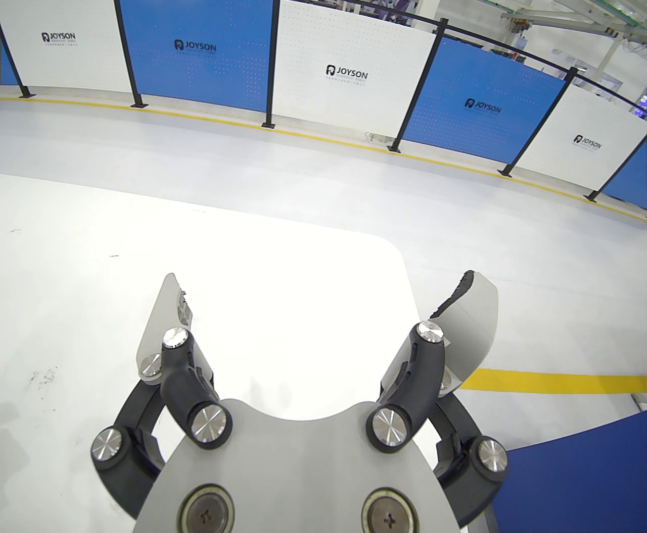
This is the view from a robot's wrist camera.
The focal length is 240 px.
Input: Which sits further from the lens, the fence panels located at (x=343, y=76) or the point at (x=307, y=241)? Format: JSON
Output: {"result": "fence panels located at (x=343, y=76)"}
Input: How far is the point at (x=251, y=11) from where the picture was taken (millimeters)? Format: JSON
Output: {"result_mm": 1858}
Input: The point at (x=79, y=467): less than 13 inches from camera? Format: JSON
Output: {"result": true}
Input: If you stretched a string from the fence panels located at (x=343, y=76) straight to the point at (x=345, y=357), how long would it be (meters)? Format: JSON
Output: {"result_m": 2.616}
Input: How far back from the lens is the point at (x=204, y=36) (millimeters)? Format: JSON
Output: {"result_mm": 2011}
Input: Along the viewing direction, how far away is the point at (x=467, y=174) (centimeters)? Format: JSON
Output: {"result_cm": 244.6}
